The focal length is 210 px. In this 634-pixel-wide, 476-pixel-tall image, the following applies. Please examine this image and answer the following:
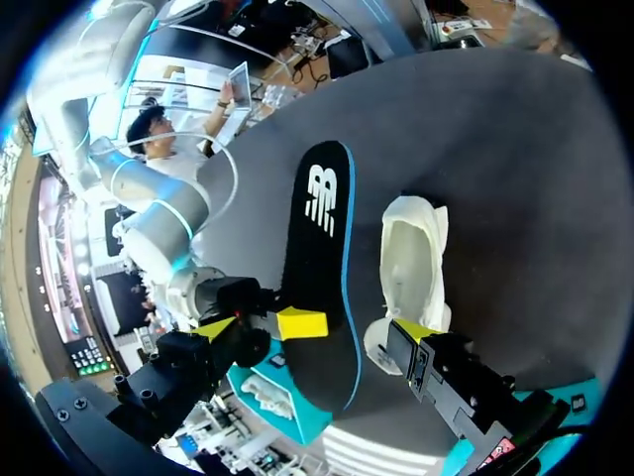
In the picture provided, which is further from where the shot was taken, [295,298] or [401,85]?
[401,85]

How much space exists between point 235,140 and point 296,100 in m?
0.276

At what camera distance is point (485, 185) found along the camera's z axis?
0.740ft

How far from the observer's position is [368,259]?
0.373 meters

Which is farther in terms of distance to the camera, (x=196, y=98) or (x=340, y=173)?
(x=196, y=98)

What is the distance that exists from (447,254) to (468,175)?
0.420 feet

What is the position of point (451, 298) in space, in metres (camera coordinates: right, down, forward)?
(0.223, 0.092, 0.283)

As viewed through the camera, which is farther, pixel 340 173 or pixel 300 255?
pixel 300 255

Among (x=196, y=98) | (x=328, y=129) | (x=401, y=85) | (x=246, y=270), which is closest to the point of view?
(x=401, y=85)

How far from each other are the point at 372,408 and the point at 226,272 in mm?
661

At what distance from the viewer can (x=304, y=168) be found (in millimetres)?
173

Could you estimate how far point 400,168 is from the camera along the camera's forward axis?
30.8 cm

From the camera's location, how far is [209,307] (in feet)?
0.701

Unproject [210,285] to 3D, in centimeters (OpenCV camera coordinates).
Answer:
(-13.0, 5.3, 23.4)

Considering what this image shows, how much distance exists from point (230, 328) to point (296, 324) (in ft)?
0.265

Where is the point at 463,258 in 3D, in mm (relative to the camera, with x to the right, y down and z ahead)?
(228, 24, 265)

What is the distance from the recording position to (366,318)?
0.392 meters

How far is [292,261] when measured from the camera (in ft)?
0.592

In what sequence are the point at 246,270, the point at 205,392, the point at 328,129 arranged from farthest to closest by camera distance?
1. the point at 246,270
2. the point at 328,129
3. the point at 205,392

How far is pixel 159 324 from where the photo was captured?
4227 mm

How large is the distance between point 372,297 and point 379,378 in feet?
0.676

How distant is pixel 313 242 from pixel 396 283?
0.206 meters

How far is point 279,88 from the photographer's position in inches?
45.13
